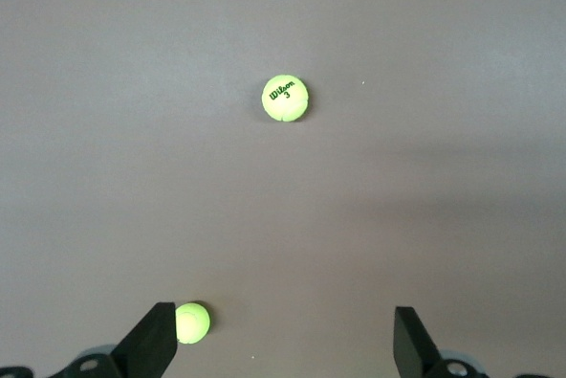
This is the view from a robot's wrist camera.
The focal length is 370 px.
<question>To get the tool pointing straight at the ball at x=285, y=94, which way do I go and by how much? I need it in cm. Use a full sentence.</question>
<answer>To line the gripper up with the ball at x=285, y=94, it should move 2.4 cm to the left and 16.1 cm up.</answer>
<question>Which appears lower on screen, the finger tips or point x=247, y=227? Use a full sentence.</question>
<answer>In the photo, the finger tips appear lower than point x=247, y=227.</answer>
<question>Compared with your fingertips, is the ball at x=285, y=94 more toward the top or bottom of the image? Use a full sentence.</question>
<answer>The ball at x=285, y=94 is closer to the top edge than the fingertips.</answer>
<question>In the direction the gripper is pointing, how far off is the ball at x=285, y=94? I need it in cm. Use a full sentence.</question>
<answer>Counting only the direction the gripper points, the ball at x=285, y=94 is ahead of the jaw tips by 38.0 cm.</answer>
